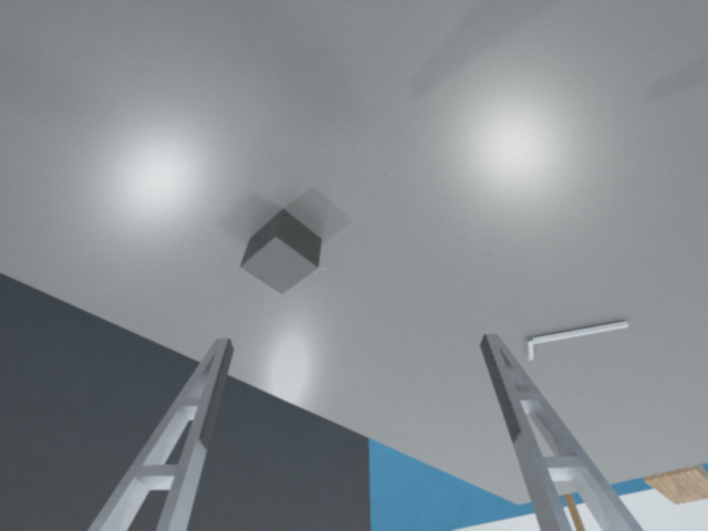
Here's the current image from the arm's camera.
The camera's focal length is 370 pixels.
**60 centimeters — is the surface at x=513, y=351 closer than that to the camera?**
Yes.

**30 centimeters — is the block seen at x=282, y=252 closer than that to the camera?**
Yes.

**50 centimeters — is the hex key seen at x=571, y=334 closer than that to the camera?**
Yes.

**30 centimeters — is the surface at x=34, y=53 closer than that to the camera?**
Yes.

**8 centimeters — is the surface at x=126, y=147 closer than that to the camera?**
No.

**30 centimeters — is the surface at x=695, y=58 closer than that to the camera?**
Yes.

